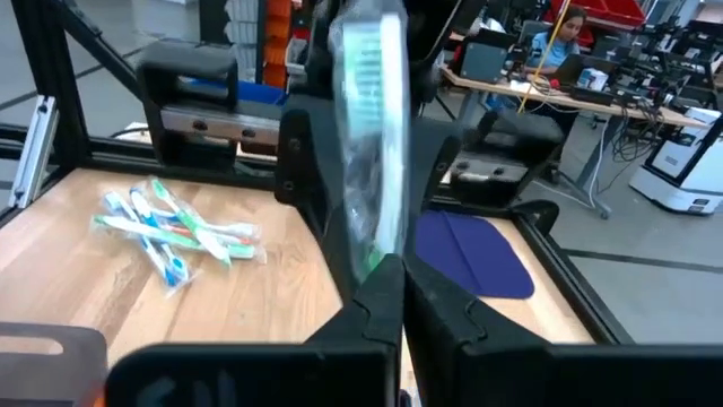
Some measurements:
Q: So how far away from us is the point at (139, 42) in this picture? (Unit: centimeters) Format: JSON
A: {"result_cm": 344.7}
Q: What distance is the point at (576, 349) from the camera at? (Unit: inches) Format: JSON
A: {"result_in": 1.3}
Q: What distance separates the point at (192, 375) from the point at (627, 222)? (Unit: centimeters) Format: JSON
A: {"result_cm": 326.3}
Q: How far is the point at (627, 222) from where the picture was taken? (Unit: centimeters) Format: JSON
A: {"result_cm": 264.6}
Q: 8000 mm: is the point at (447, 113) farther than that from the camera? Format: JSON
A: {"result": false}
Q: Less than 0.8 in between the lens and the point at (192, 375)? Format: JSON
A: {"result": false}
